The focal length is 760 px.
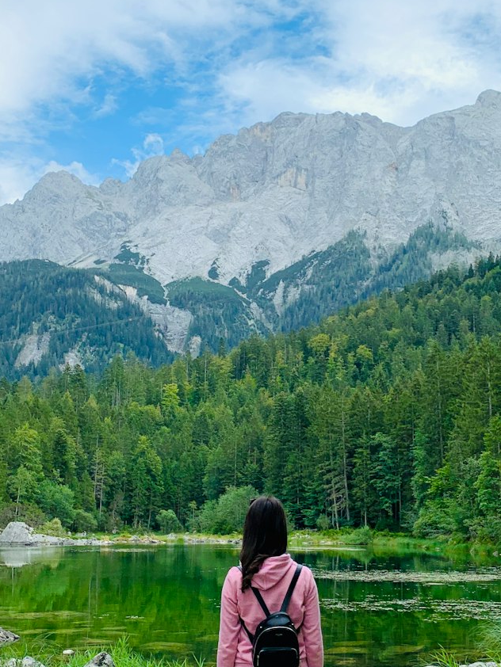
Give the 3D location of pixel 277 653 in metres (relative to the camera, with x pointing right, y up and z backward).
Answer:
(0.17, -2.03, -4.64)

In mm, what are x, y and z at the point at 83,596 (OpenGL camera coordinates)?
(-6477, -10285, -28928)

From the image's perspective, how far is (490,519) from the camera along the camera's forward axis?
53.8m

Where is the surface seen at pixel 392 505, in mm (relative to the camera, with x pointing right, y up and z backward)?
(14937, -18199, -78152)

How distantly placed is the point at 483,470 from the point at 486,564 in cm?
1608

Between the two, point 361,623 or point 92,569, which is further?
point 92,569

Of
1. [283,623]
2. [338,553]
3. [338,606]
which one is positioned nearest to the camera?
[283,623]

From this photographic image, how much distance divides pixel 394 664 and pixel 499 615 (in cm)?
636

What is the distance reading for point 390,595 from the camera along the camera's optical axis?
92.0ft

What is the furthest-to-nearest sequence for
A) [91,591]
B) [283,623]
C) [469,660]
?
1. [91,591]
2. [469,660]
3. [283,623]

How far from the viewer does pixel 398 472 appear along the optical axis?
255 ft

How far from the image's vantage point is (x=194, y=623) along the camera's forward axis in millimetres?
21656

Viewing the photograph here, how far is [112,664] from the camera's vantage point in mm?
13882

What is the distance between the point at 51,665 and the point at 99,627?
809 cm

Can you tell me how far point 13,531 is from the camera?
74.8m

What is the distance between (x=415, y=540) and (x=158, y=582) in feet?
125

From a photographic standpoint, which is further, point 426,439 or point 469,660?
point 426,439

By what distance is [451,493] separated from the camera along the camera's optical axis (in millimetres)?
66909

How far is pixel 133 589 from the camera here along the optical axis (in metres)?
31.4

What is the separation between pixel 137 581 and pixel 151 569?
7012 millimetres

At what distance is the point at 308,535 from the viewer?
73.9 m

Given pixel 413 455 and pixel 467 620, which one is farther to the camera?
pixel 413 455

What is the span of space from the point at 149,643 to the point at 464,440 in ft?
175
